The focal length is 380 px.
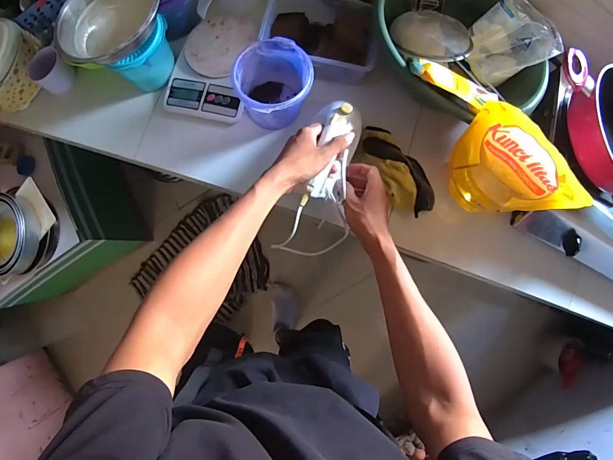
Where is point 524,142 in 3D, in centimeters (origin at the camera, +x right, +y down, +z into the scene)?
(32.3, -13.4, 48.4)

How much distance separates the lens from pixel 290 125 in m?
0.69

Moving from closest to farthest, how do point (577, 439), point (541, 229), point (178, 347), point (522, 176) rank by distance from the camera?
point (178, 347), point (522, 176), point (541, 229), point (577, 439)

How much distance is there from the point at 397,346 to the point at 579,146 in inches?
19.90

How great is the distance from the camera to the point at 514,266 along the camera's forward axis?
0.69 m

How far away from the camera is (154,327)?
31.0 cm

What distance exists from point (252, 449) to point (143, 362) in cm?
11.8

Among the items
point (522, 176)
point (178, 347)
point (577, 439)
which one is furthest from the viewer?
point (577, 439)

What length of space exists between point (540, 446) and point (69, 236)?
1.66 m

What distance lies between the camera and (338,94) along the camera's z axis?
68.7cm

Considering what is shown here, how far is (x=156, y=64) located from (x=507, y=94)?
2.198 feet

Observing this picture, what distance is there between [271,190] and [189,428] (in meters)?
0.29

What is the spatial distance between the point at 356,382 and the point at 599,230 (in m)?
0.60

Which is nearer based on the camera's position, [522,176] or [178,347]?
[178,347]

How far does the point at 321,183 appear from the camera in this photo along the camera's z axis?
570 millimetres

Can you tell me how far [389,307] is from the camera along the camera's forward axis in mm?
482

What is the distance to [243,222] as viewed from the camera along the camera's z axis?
16.88 inches

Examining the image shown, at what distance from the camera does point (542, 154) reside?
1.539 feet

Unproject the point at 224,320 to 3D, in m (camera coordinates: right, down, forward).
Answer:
(-0.306, 0.335, 1.360)

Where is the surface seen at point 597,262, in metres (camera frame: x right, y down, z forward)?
(0.654, 0.065, 0.660)

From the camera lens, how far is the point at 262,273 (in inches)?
54.62
